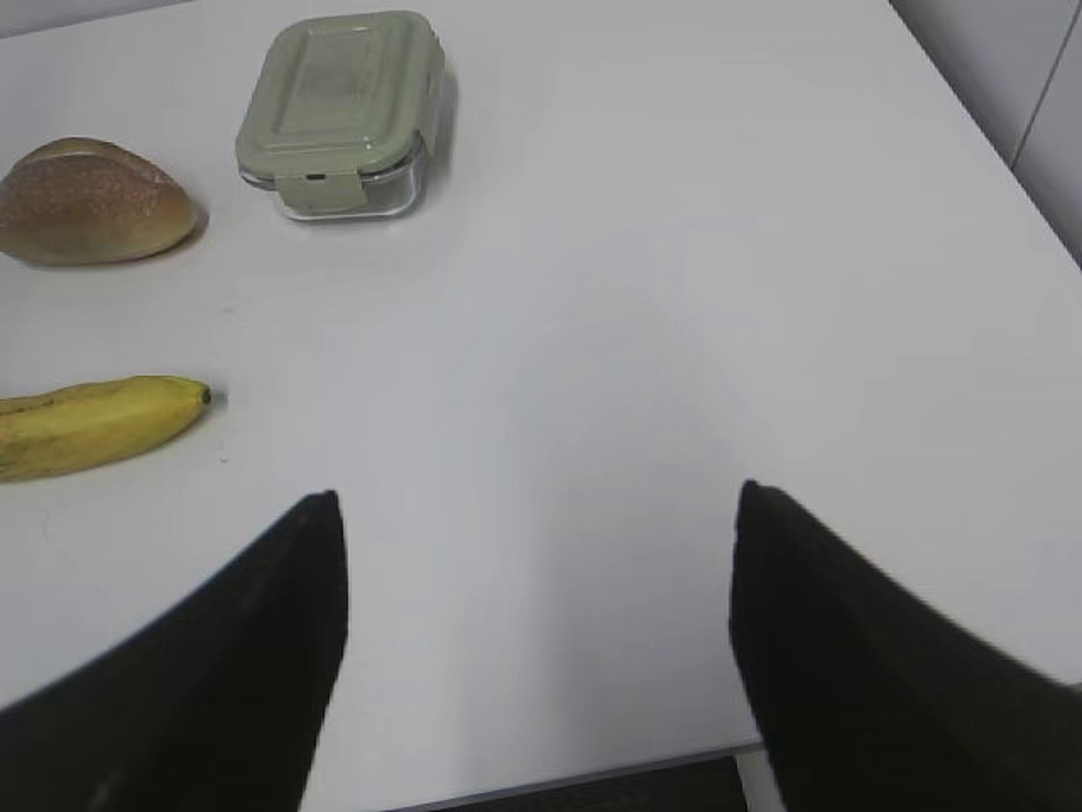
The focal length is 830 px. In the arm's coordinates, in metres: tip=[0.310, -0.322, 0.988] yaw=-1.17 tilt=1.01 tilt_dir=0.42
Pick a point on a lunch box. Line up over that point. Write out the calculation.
Lunch box: pixel (342, 112)
Where the gripper would land: (547, 776)
Error right in the picture ≈ -0.103 m
Error up in the picture ≈ 0.322 m
Picture right, in the arm's axes = (cos(yaw), sin(yaw)) = (cos(-1.17), sin(-1.17)) = (0.390, -0.921)
Picture up, in the arm's axes = (-sin(yaw), cos(yaw)) = (0.921, 0.390)
Move = error right · picture right + error up · picture up = -0.103 · (0.390, -0.921) + 0.322 · (0.921, 0.390) = (0.256, 0.220) m
New position = tip + move = (0.310, -0.322) + (0.256, 0.220) = (0.566, -0.102) m
Distance to move = √(0.256² + 0.220²) = 0.338 m
Lined up to begin with (within 0.02 m)? 0.338 ≥ 0.02, so no
